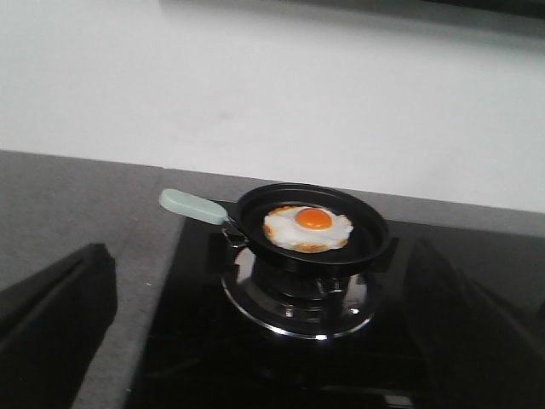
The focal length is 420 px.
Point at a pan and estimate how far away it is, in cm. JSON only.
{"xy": [370, 238], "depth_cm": 46.0}
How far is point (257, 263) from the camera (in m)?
0.452
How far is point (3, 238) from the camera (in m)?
0.482
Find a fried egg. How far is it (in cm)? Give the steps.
Position in the image: (303, 229)
Opposite edges: (264, 229), (352, 229)
Apparent size = 352 - 264 = 88 px
Real size ≈ 9.9 cm
Distance = focal length × real size / apparent size = 420 × 9.9 / 88 = 47.2 cm
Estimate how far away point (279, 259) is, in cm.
38.3
